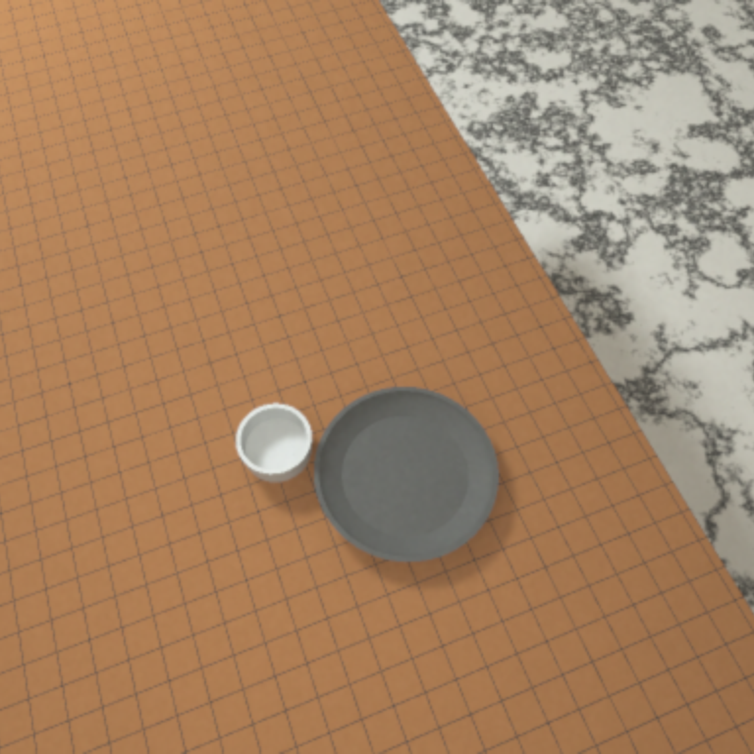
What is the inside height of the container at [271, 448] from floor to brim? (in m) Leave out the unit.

0.023

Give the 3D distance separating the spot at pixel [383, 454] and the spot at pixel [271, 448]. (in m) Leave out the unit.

0.111

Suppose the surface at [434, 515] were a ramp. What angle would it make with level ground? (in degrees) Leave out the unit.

0

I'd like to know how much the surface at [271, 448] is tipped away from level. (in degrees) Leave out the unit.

0

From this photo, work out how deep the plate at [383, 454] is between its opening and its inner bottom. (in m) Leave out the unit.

0.014

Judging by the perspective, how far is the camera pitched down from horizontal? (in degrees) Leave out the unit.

63

